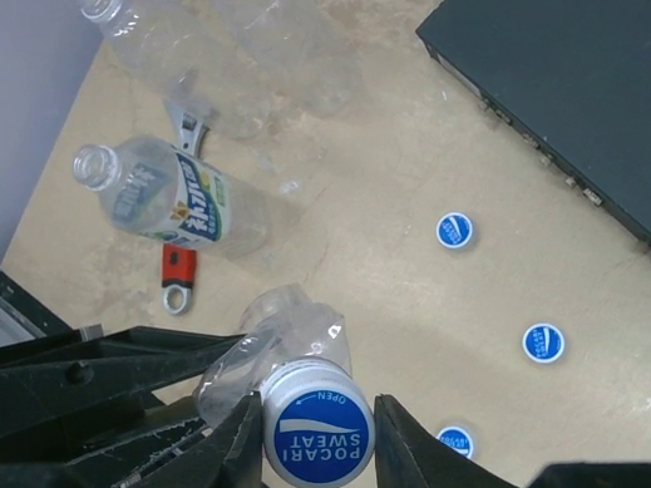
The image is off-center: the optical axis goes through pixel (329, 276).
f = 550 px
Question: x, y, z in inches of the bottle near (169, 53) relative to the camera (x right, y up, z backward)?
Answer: (-4.8, 6.7, -16.2)

